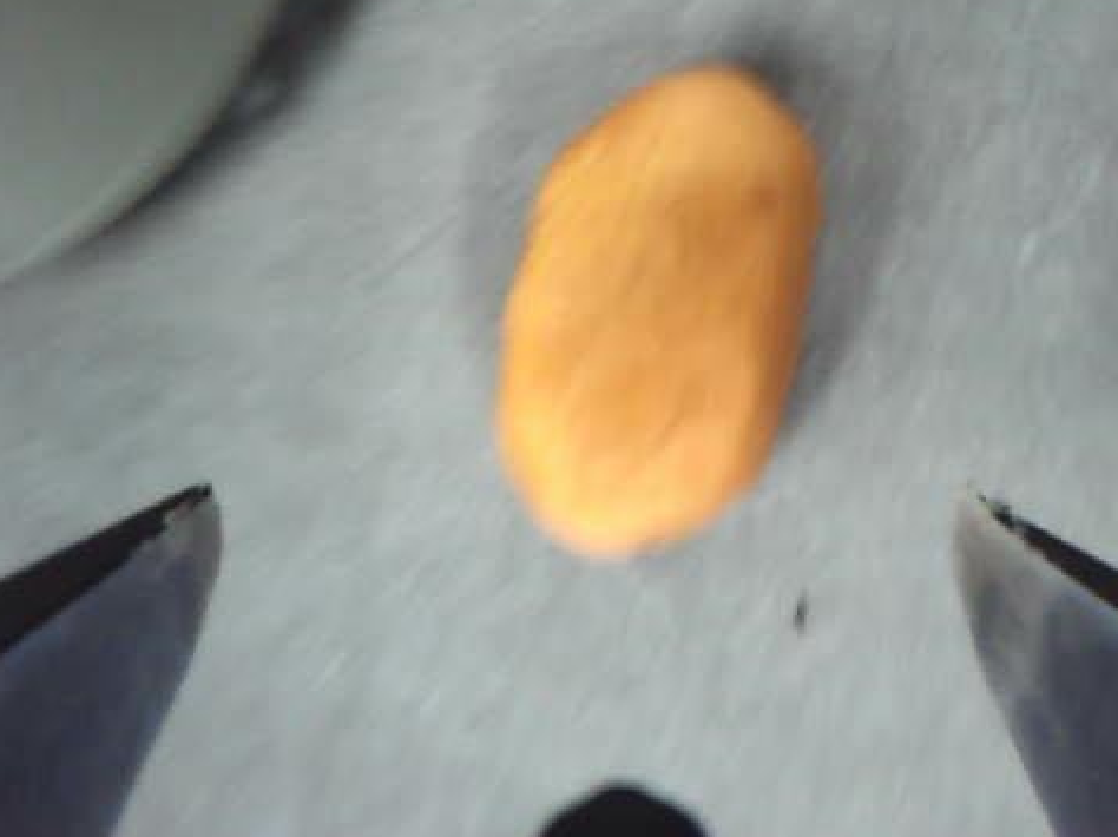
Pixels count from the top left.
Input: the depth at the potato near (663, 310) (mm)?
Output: Around 191 millimetres
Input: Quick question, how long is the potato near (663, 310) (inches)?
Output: Around 3.7 inches
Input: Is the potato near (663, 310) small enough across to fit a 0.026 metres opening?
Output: No
